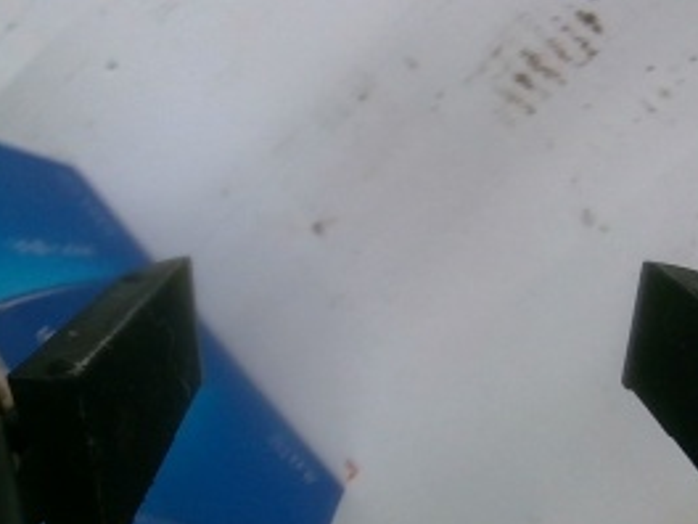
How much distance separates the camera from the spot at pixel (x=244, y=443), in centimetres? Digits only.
26.2
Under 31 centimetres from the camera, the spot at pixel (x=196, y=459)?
Yes
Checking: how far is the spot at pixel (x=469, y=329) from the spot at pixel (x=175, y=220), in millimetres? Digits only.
176
